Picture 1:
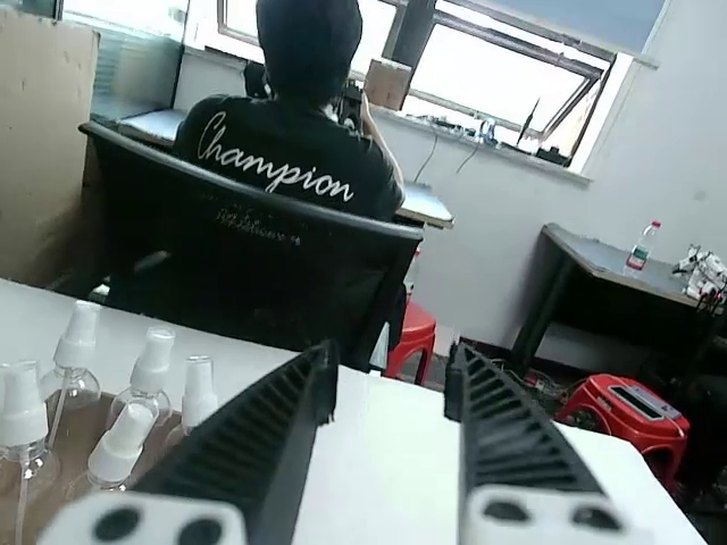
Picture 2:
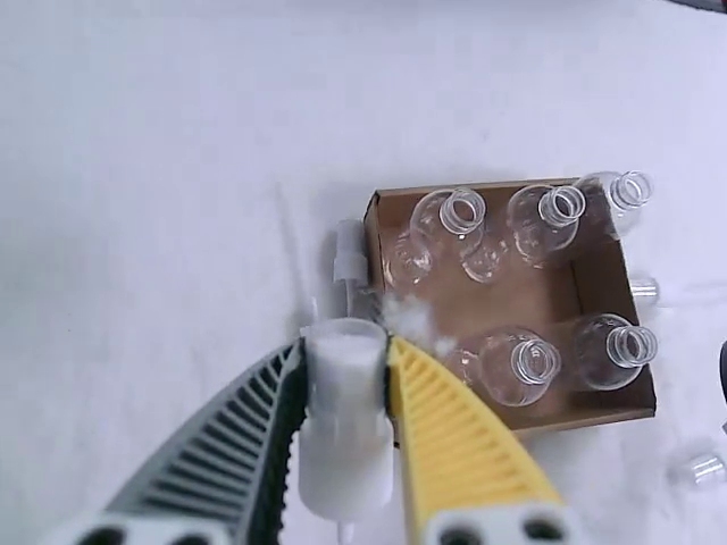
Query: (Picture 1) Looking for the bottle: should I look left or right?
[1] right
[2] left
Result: 2
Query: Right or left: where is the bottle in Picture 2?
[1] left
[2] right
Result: 2
